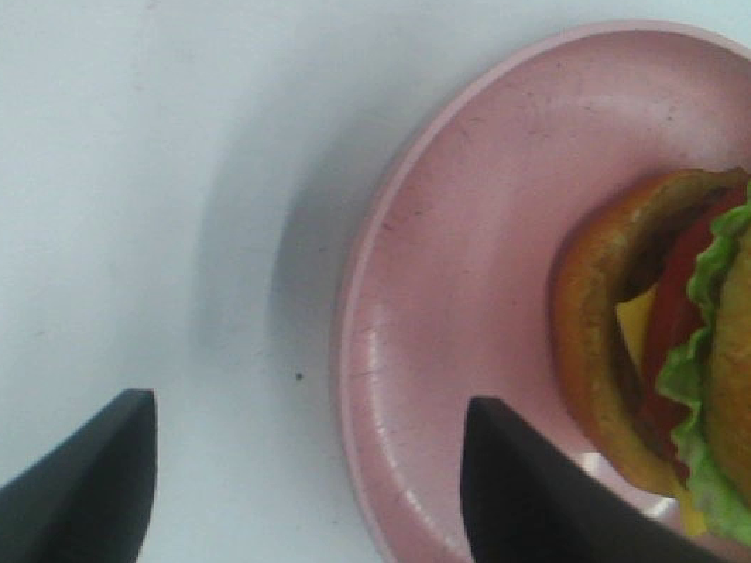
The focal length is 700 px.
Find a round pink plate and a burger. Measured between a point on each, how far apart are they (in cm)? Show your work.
Round pink plate: pixel (462, 301), depth ≈ 21.5 cm
Burger: pixel (700, 370), depth ≈ 17.8 cm
Offset across the image ≈ 5.4 cm
Depth offset = 21.5 − 17.8 = 3.7 cm
Total distance = √(offset across the image² + depth offset²) = √(5.4² + 3.7²) = 6.5 cm
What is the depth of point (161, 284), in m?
0.194
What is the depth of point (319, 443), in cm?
21.3
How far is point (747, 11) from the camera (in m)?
0.258
